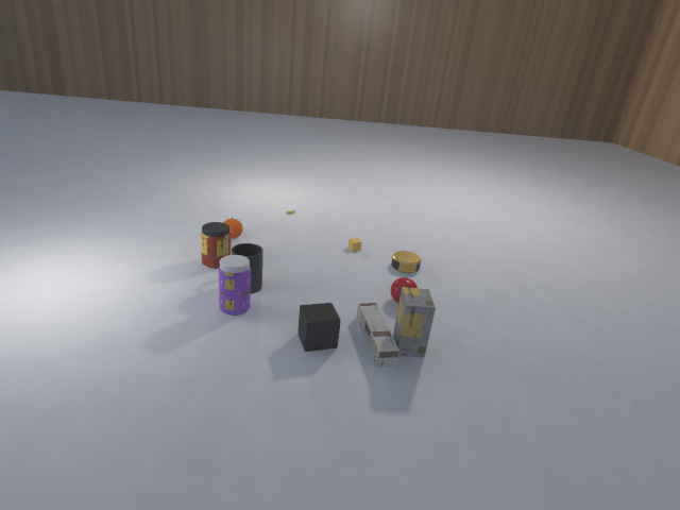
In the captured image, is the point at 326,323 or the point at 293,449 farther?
the point at 326,323

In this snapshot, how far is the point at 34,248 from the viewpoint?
1.215 meters

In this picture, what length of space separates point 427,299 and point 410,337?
0.283ft

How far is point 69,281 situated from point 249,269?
45.7 cm

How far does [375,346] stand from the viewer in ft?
3.009

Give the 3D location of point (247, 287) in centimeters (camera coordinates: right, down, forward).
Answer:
(-20.7, 7.2, 100.7)

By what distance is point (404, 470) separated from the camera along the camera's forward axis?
2.292 ft

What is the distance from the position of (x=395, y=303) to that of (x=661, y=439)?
1.925 ft

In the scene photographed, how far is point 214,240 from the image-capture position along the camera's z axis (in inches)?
46.08

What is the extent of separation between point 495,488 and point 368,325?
393 mm

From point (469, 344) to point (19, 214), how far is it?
1.380 m

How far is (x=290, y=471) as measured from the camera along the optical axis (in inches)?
26.66

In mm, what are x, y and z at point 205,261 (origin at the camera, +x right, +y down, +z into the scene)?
(-358, 18, 1204)

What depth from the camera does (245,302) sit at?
1021 mm

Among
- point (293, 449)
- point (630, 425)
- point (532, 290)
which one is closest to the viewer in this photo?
point (293, 449)

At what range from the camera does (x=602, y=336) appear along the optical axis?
1.101m

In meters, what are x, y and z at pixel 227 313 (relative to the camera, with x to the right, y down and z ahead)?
(-0.253, 0.133, 1.018)

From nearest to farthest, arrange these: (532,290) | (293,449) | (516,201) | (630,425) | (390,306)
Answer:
(293,449) → (630,425) → (390,306) → (532,290) → (516,201)

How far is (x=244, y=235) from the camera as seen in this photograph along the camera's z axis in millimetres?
1425

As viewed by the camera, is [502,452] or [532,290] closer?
[502,452]

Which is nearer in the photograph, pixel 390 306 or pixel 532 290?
pixel 390 306

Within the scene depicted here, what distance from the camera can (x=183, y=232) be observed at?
4.595ft

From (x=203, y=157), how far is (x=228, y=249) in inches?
44.85
